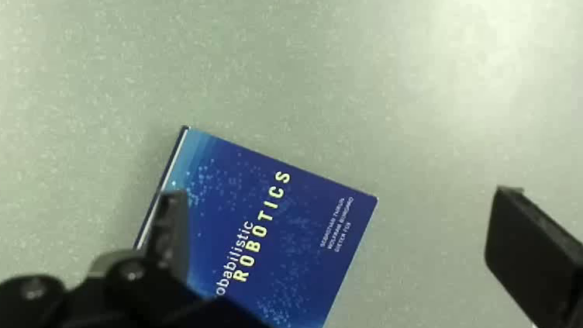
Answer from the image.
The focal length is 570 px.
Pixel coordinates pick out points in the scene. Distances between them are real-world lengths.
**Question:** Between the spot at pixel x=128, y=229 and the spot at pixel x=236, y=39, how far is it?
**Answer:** Around 23.3 cm.

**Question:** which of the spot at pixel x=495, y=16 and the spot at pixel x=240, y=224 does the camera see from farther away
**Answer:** The spot at pixel x=495, y=16.

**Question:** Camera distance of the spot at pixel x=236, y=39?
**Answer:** Around 59.0 cm.

